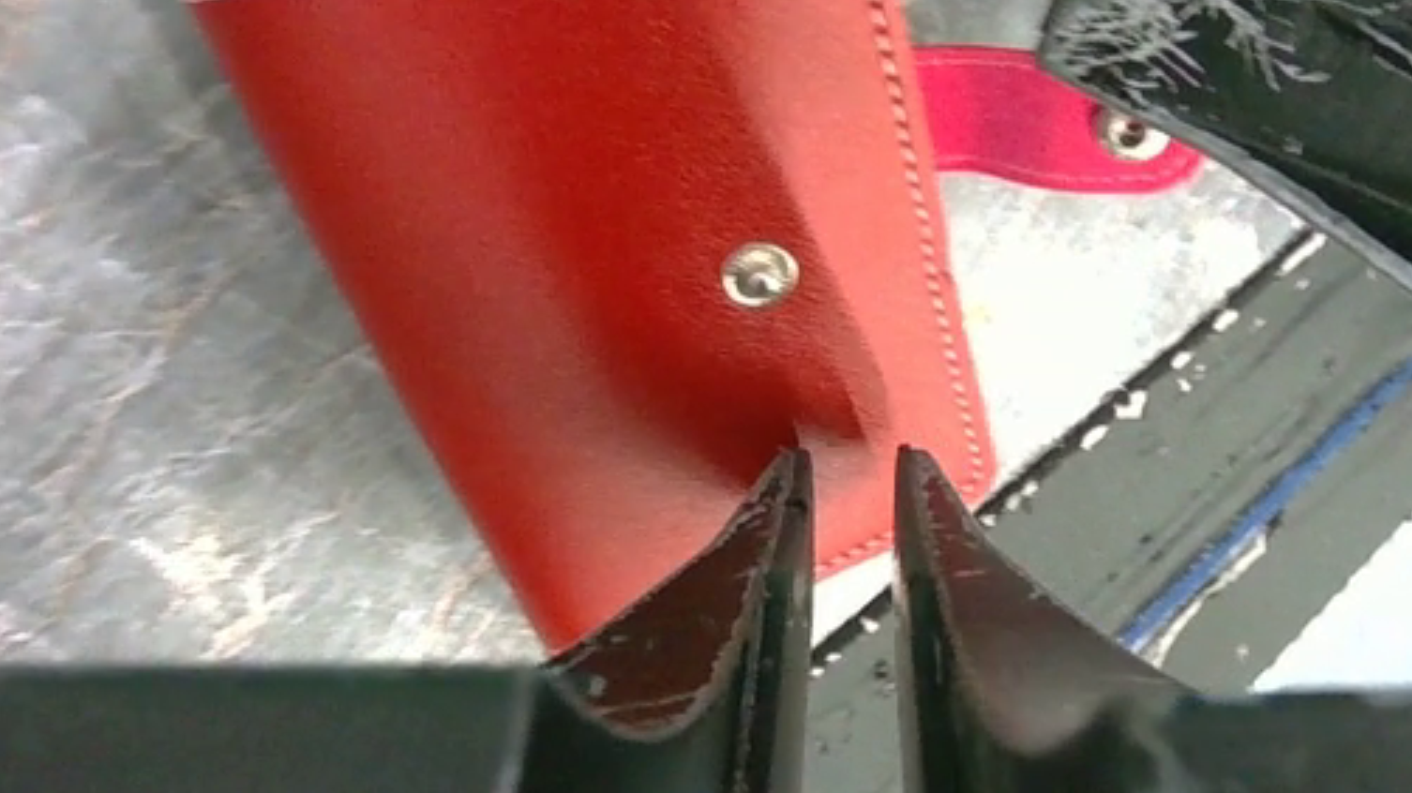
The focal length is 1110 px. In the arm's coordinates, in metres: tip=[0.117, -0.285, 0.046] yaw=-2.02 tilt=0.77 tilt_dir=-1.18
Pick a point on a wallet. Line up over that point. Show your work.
Wallet: pixel (583, 102)
Spot straight below the gripper: (827, 467)
Error right in the image ≈ -0.031 m
Error up in the image ≈ 0.052 m
Image right, in the arm's axes = (cos(yaw), sin(yaw)) = (cos(-2.02), sin(-2.02)) = (-0.434, -0.901)
Image up, in the arm's axes = (-sin(yaw), cos(yaw)) = (0.901, -0.434)
Move = error right × image right + error up × image up = -0.031 × (-0.434, -0.901) + 0.052 × (0.901, -0.434) = (0.060, 0.005) m
New position = tip + move = (0.117, -0.285) + (0.060, 0.005) = (0.177, -0.280) m
Length of the move = √(0.060² + 0.005²) = 0.060 m
Lined up before moving (within 0.02 m)? 0.060 ≥ 0.02, so no
